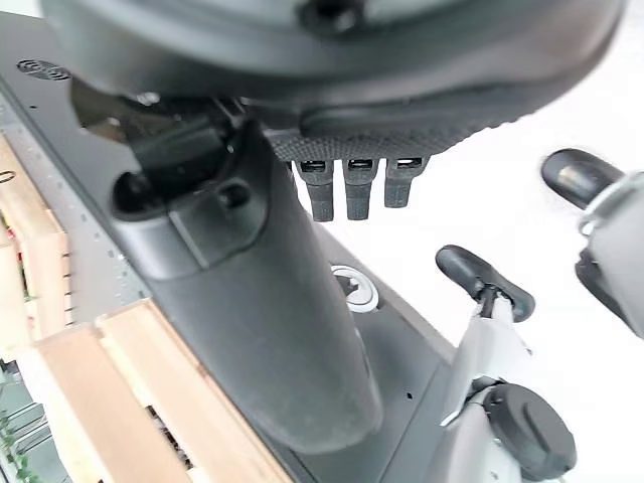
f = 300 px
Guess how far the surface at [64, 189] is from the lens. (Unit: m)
0.524 metres
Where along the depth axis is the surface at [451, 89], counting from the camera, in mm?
53 millimetres
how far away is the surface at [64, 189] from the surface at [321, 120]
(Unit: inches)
25.3 inches
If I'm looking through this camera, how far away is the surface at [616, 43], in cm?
39.7 centimetres
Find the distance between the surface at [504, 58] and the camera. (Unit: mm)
48 millimetres
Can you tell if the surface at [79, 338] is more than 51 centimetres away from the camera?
nope
